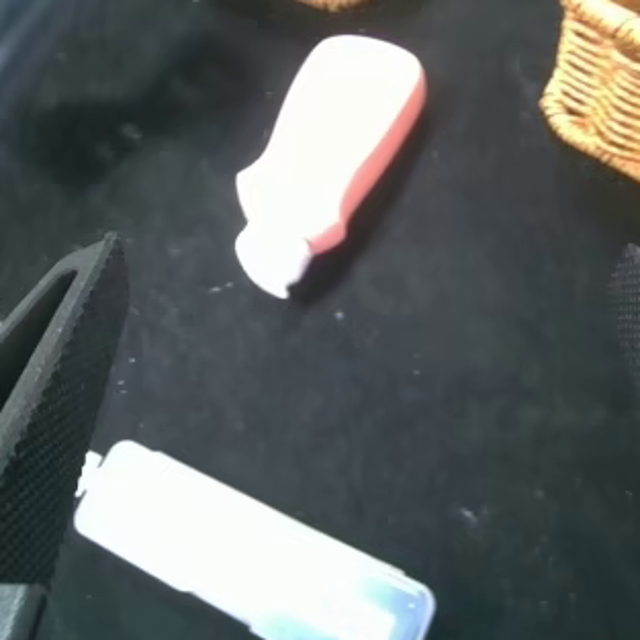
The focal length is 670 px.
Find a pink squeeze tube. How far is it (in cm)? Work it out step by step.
Position in the image: (356, 95)
Opposite edges: (248, 275), (389, 43)
Span in pixels = sqrt((389 - 248)^2 + (275 - 43)^2) = 271 px
Actual span ≈ 11.5 cm
Depth = focal length * actual span / span in pixels = 670 * 11.5 / 271 = 28.4 cm
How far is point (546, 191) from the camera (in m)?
0.266
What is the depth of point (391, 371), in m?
0.248
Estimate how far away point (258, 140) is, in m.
0.308
